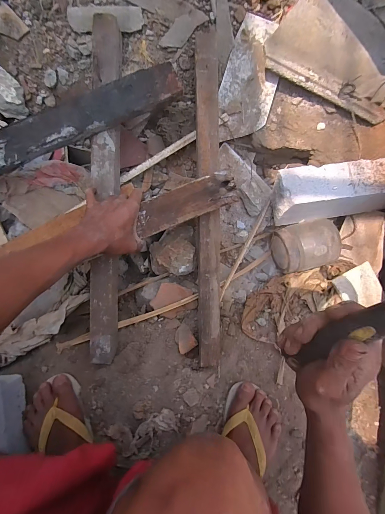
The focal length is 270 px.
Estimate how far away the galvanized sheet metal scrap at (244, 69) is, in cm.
51.8
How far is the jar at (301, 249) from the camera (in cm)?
57.1
